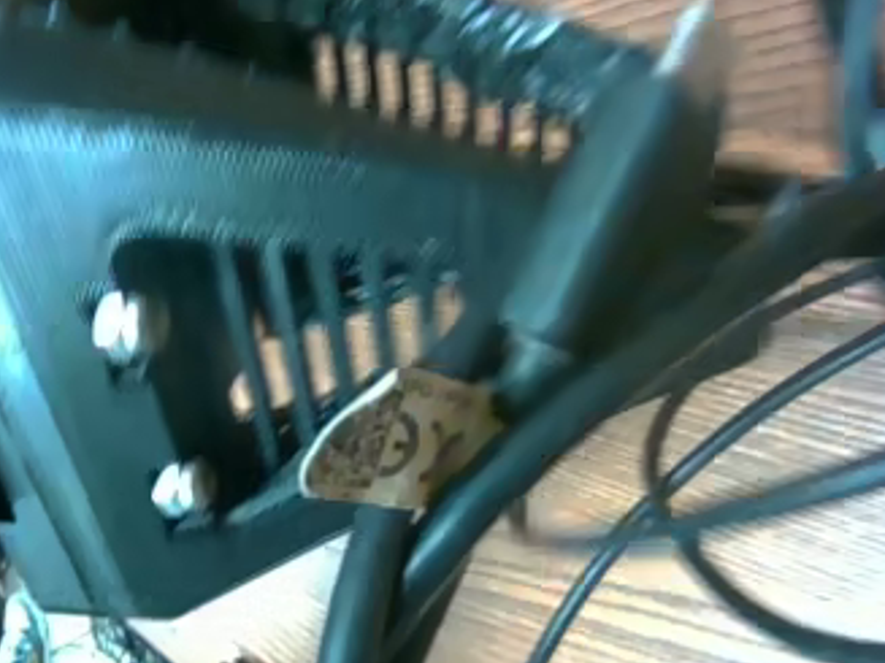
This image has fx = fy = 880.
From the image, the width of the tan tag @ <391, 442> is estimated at 1.6 cm.
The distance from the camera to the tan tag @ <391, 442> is 8.1 cm.
